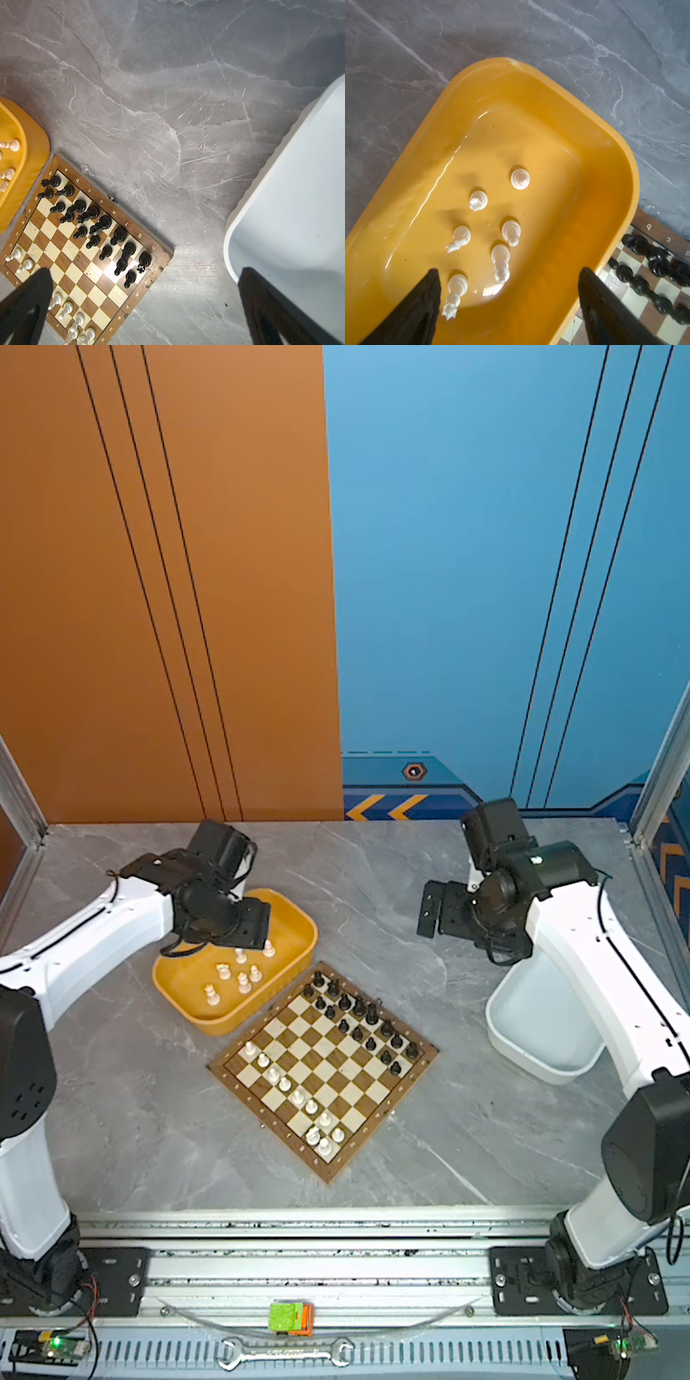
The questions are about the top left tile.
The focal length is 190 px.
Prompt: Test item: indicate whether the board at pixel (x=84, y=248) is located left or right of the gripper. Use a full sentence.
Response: The lateral correction needed for the board at pixel (x=84, y=248) is to the left.

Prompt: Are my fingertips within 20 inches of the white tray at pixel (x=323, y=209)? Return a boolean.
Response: True

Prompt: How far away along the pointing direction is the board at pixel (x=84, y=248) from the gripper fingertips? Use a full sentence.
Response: The remaining forward travel before the fingers are even with the board at pixel (x=84, y=248) is 164 millimeters.

